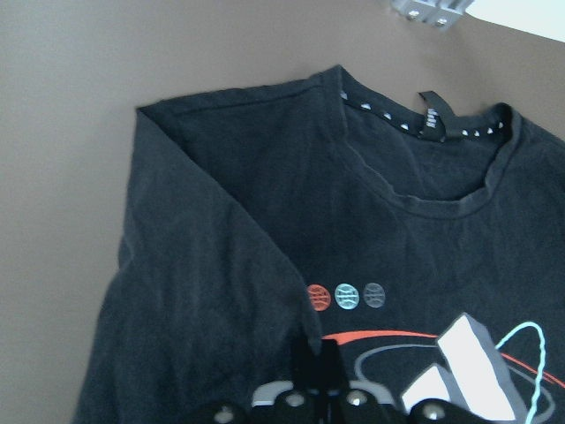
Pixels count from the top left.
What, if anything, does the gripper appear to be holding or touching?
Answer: The gripper at the bottom edge appears to be over or against the dark shirt, but it isn't clear whether it is gripping the fabric.
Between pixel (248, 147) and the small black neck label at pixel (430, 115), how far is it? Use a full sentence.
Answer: The Euclidean distance from the small black neck label at pixel (430, 115) to pixel (248, 147) measures 166 mm.
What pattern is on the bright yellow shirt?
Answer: The shirt is not bright yellow; it is dark, nearly black or navy, with a colourful printed design on the front.
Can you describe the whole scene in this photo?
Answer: A dark shirt with a printed front lies on a plain brownish-grey surface, with part of it folded over. Metallic and dark parts of a gripper show at the bottom edge, and another piece of light-coloured metal hardware is partly visible at the top.
